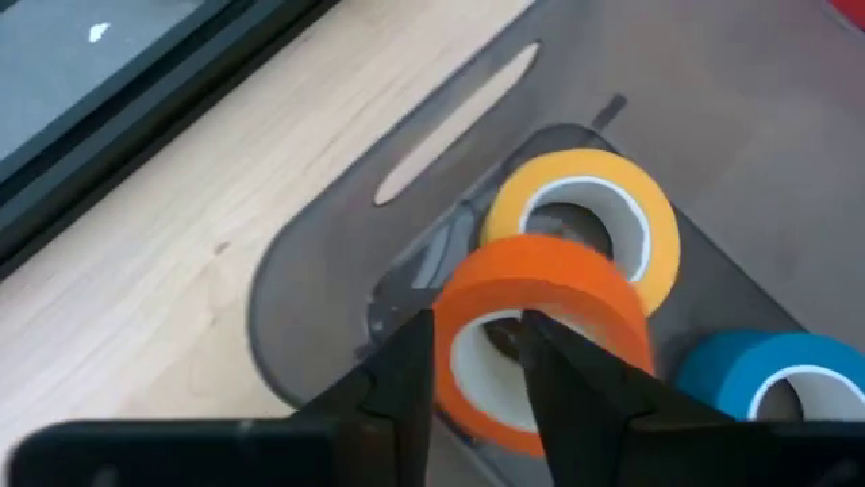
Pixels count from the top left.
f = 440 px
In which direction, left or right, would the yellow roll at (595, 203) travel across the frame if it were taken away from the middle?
right
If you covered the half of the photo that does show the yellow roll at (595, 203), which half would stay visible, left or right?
left
